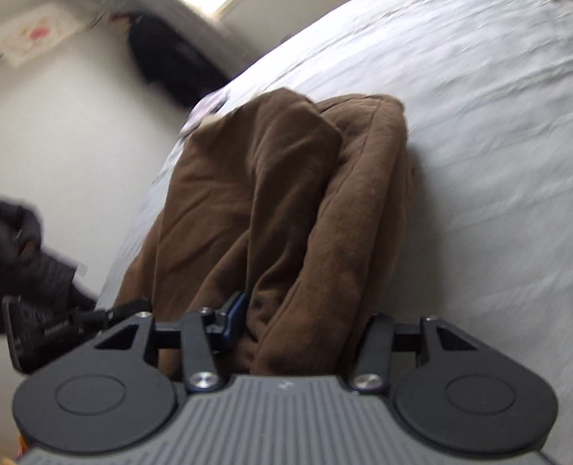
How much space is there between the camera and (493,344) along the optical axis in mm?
123

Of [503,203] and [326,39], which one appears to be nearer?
[503,203]

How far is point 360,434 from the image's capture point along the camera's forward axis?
0.132 feet

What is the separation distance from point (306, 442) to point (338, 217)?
8.6 cm

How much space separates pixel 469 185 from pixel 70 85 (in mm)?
2313

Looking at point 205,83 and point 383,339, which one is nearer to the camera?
point 383,339

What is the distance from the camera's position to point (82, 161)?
138.9 cm

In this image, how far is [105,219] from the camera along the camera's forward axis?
1457mm

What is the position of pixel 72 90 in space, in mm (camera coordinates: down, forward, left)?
(-1030, 1356, 1541)

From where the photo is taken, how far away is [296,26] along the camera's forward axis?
5.998 feet

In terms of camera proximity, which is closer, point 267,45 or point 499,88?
point 499,88

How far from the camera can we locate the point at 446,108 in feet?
0.814

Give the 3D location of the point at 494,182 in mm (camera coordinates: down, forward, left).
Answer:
(-40, 173, -166)

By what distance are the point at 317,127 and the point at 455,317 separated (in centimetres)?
14.5

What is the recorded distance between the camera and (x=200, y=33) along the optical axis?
1782 mm

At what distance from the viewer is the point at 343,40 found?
60.1cm

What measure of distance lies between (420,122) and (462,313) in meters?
0.213

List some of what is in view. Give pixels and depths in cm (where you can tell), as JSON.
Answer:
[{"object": "dark jacket", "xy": [23, 247]}, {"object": "bed", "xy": [488, 142], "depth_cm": 19.2}]
